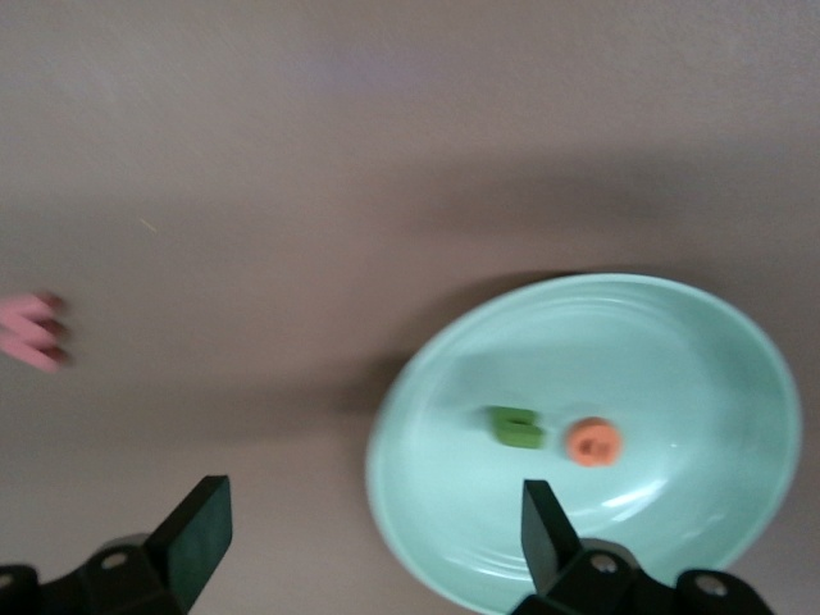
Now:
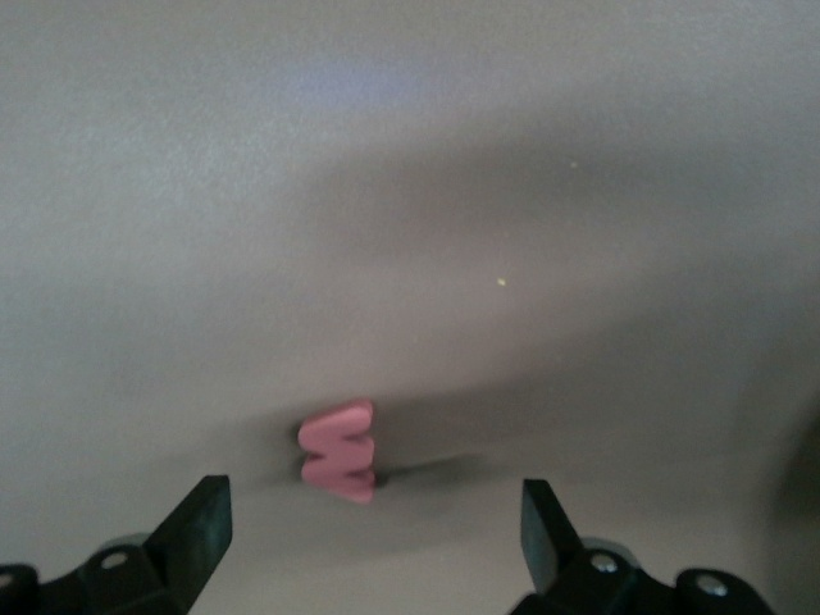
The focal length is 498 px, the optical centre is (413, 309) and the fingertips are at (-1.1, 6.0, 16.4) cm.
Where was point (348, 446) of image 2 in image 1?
[37, 328]
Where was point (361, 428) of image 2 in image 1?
[48, 316]
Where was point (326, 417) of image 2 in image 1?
[18, 303]
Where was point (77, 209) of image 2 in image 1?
out of view
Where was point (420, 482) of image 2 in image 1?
[97, 365]
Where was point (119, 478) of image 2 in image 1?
out of view
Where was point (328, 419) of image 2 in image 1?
[20, 305]
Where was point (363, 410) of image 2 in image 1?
[49, 303]
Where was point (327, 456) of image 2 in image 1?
[18, 333]
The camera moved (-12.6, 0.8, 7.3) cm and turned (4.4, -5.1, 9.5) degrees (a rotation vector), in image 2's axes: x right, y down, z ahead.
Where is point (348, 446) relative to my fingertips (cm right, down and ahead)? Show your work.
Same point in image 1: (37, 328)
Lens distortion: small
With the camera's turn undone = (37, 328) rotated by (-4.4, 5.1, -9.5) degrees = (110, 419)
Disparity in x = 110 - 348 = -238 px
Pixels from centre = 110 - 413 = -303 px
Depth = (focal length · move right - pixels from centre · move ahead) / disparity = (498 · (-12.6) - (-303) · 7.3) / (-238) = (-6274.8 - (-2211.9)) / (-238) = -4062.9 / (-238) = 17.1 cm
Right of the camera = (x - centre x) · depth / focal length = (348 - 413) · 17.1 / 498 = -2.2 cm
Down from the camera = (y - centre y) · depth / focal length = (446 - 309) · 17.1 / 498 = 4.7 cm
Offset = (right, down, depth) - fingertips = (-2.2, 4.7, 17.1) - (-1.1, 6.0, 16.4) = (-1.1, -1.3, 0.7) cm
Between the fingers? maybe
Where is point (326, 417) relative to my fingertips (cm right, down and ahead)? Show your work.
Same point in image 1: (18, 303)
Lens distortion: small
With the camera's turn undone = (18, 303) rotated by (-4.4, 5.1, -9.5) degrees = (90, 399)
Disparity in x = 90 - 326 = -236 px
Pixels from centre = 90 - 413 = -323 px
Depth = (focal length · move right - pixels from centre · move ahead) / disparity = (498 · (-12.6) - (-323) · 7.3) / (-236) = (-6274.8 - (-2357.9)) / (-236) = -3916.9 / (-236) = 16.6 cm
Right of the camera = (x - centre x) · depth / focal length = (326 - 413) · 16.6 / 498 = -2.9 cm
Down from the camera = (y - centre y) · depth / focal length = (417 - 309) · 16.6 / 498 = 3.6 cm
Offset = (right, down, depth) - fingertips = (-2.9, 3.6, 16.6) - (-1.1, 6.0, 16.4) = (-1.8, -2.4, 0.2) cm
Between the fingers? no
